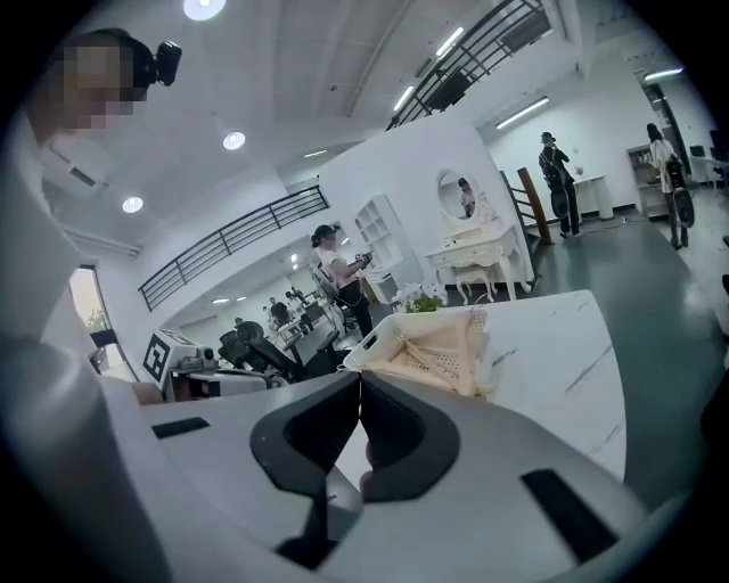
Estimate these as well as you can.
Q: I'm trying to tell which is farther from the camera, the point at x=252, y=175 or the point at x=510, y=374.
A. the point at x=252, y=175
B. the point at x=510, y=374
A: A.
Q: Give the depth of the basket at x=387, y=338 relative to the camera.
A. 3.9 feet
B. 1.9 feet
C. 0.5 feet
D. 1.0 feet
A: B.
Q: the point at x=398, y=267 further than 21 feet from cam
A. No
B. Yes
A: A.
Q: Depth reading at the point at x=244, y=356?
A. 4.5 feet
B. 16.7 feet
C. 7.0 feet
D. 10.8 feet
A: C.
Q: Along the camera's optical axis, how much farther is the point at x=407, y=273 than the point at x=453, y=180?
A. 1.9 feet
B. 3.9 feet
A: B.
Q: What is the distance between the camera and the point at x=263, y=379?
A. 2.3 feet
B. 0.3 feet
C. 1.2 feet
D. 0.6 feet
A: D.
